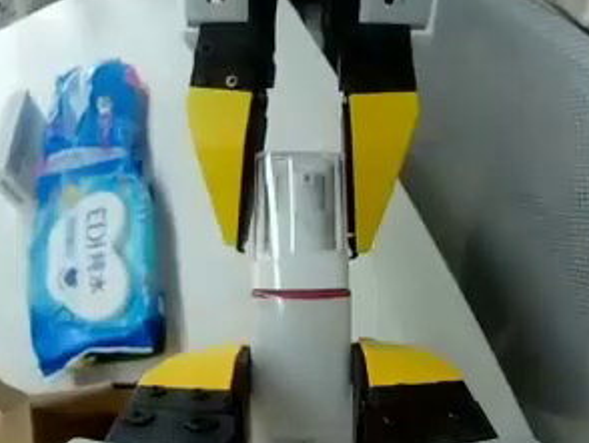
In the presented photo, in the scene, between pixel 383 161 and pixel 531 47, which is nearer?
pixel 383 161

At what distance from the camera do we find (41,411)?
0.196 metres

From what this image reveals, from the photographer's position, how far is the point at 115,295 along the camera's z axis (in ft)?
0.945

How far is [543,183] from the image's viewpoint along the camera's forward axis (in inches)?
10.21

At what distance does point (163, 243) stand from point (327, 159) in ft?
0.816

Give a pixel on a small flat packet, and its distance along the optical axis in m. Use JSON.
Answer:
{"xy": [17, 137], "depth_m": 0.353}

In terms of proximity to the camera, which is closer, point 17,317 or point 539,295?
point 539,295

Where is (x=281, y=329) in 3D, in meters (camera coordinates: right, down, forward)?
(-0.004, 0.030, 0.114)

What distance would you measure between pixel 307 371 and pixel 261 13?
0.109 metres

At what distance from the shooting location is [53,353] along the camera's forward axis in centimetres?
26.1

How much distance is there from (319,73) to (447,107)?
0.156 meters

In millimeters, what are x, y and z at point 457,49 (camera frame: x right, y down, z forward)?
(127, -129, 289)

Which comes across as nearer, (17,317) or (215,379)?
(215,379)

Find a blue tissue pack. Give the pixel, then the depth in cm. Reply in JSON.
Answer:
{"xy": [99, 241], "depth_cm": 30.9}

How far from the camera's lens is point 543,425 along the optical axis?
0.241m

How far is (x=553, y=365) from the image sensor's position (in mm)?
251

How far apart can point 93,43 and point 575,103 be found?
58.7 cm

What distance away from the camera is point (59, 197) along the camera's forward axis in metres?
0.330

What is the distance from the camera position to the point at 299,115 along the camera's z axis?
1.290 feet

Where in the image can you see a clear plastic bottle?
(301, 281)
